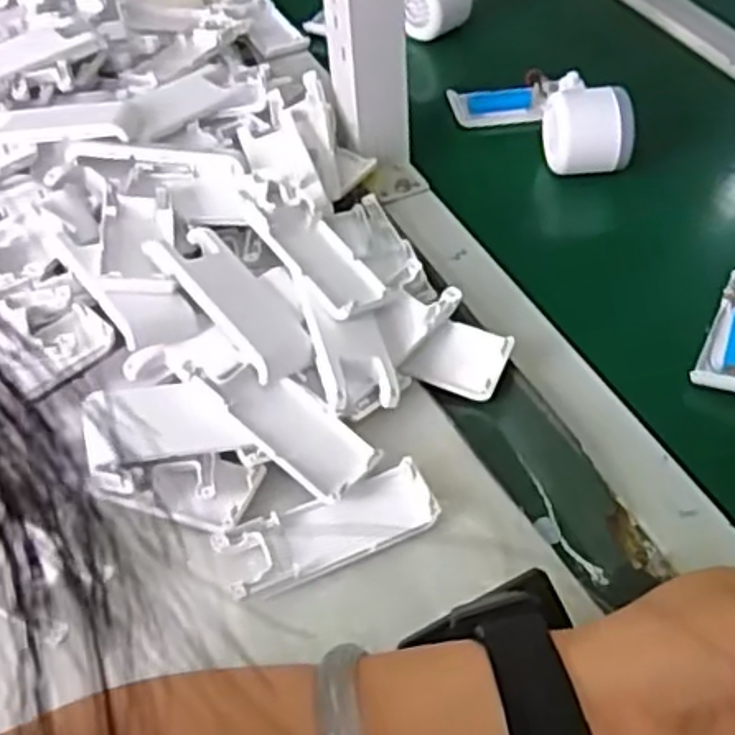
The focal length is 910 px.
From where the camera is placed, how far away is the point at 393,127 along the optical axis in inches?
24.59

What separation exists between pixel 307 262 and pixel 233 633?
0.203 meters

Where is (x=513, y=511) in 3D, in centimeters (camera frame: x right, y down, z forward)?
(7.4, 7.3, 45.8)

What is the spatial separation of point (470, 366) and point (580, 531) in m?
0.112

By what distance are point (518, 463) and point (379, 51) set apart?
0.285 metres

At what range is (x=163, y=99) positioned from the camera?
64.0cm

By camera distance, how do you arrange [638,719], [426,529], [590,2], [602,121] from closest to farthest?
1. [638,719]
2. [426,529]
3. [602,121]
4. [590,2]

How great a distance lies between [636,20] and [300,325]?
1.654 ft

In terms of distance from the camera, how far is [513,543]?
0.446 m

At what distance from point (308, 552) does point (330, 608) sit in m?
0.029

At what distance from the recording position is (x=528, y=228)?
2.231 feet

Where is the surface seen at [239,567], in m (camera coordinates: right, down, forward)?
(-0.060, 0.095, 0.440)

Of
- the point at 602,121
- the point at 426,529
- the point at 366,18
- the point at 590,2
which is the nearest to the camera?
the point at 426,529

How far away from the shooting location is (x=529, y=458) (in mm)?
479

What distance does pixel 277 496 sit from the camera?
46.3 cm

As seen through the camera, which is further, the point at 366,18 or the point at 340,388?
the point at 366,18

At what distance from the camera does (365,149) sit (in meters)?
0.634

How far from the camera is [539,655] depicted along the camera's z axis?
33.0cm

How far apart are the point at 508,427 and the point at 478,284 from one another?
118 millimetres

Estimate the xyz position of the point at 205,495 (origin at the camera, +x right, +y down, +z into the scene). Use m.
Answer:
(-0.078, 0.062, 0.454)

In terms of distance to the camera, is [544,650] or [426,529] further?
[426,529]

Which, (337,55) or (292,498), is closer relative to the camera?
(292,498)

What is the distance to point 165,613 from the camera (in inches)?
16.77
